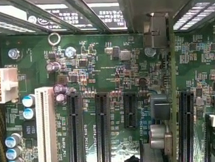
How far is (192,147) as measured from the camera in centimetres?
18.2

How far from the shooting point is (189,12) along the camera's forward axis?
4.40 inches

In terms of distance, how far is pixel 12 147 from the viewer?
0.641ft

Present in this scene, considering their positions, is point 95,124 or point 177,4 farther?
point 95,124

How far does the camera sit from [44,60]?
0.196 meters

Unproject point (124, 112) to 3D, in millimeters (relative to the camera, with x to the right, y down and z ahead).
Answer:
(13, 23, 189)

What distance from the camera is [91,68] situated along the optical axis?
0.629 feet

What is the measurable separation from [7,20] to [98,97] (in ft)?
0.266

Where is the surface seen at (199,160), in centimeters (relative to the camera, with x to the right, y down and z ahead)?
(6.9, 6.0, 18.6)

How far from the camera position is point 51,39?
19.4 centimetres

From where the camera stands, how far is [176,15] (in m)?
0.121

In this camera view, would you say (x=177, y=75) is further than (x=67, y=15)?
Yes

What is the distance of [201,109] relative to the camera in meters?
0.183

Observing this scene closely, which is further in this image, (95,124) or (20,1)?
(95,124)

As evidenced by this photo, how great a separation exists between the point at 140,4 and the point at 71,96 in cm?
10.3

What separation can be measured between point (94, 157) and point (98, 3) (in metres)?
0.128

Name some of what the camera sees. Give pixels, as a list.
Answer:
- gpu (160,123)

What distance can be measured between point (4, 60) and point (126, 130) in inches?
4.10
